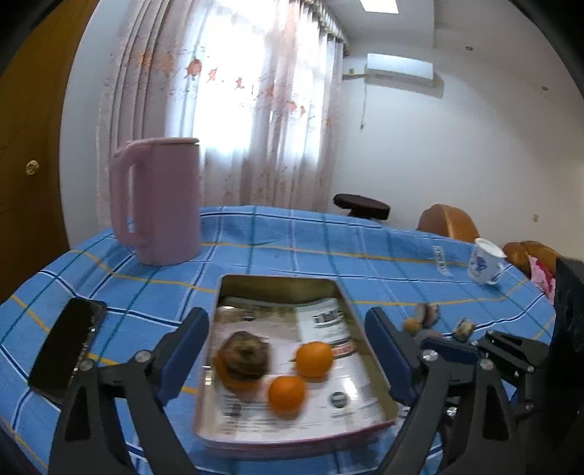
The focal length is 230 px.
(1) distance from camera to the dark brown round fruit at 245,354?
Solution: Somewhere near 14.8 cm.
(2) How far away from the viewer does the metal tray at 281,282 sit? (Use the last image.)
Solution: It's roughly 28.1 cm from the lens.
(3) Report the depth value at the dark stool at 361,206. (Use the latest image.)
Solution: 203.7 cm from the camera.
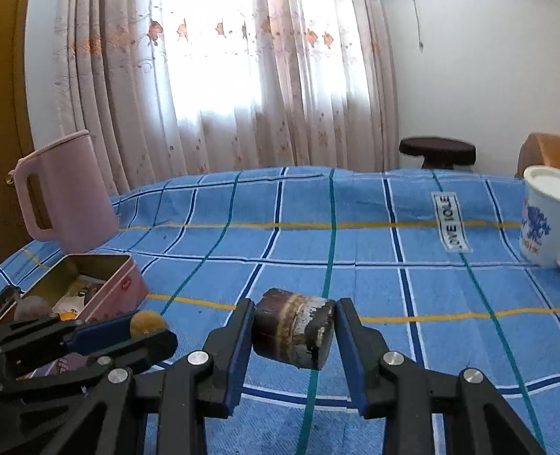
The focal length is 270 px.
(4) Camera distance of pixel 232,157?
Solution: Maybe 129.6 cm.
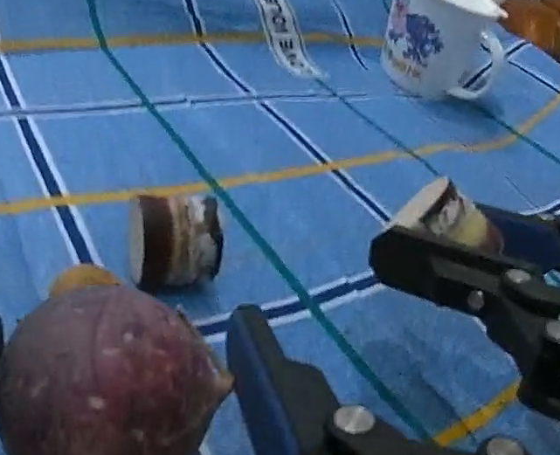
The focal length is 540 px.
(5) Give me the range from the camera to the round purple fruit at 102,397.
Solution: Approximately 9.4 cm.
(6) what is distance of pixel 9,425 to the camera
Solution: It's roughly 9.5 cm from the lens.
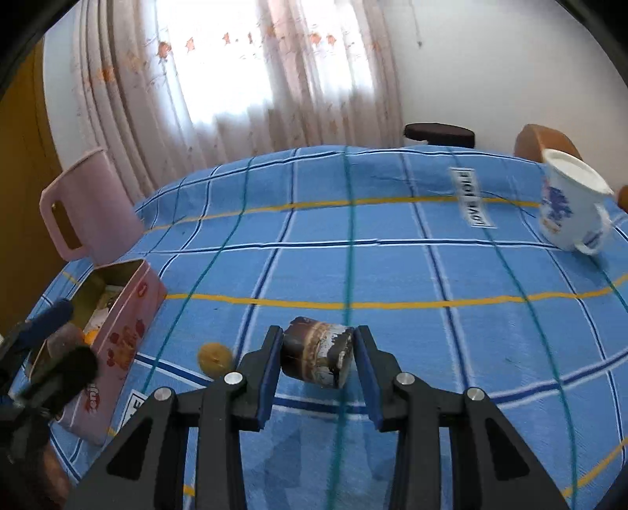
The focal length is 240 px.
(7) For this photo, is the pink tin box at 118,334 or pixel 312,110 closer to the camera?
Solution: The pink tin box at 118,334 is nearer.
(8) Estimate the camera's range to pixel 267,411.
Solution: 7.2 cm from the camera.
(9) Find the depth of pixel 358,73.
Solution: Somewhere near 140.8 cm.
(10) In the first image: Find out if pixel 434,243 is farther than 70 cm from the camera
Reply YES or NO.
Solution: NO
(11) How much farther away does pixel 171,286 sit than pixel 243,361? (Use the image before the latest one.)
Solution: 9.6 cm behind.
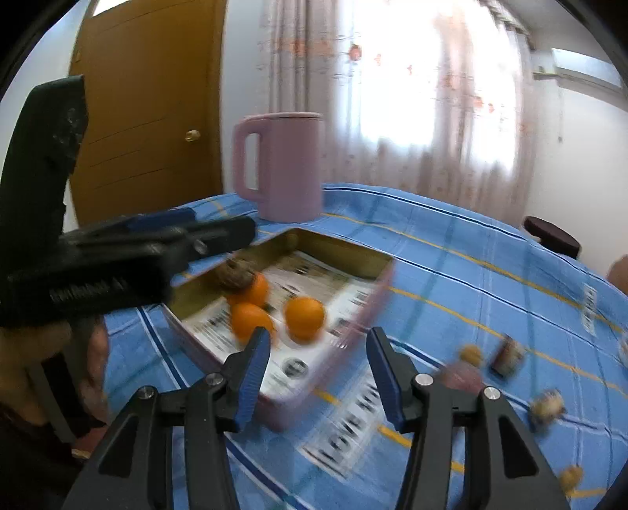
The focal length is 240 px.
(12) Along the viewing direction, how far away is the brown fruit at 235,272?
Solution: 20.1 cm.
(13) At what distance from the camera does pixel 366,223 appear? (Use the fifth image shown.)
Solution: Maybe 44.9 cm.
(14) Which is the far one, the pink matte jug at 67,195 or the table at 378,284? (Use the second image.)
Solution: That would be the pink matte jug.
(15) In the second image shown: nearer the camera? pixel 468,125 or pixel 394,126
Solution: The closer one is pixel 468,125.
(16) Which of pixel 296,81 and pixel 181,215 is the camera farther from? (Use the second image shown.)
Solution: Farther: pixel 296,81
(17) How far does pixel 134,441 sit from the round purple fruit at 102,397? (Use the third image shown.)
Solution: It comes to 1.1 cm.
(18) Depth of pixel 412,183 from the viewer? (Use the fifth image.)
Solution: 124.0 cm.
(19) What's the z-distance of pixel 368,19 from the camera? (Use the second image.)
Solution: Somewhere near 164.9 cm.
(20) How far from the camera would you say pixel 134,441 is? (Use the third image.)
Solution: Maybe 9.5 cm.
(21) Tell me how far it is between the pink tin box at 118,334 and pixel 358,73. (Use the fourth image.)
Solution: approx 209.8 cm
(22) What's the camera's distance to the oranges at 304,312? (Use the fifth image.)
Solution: Looks like 19.7 cm.
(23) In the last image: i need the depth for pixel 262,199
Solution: Maybe 44.6 cm.
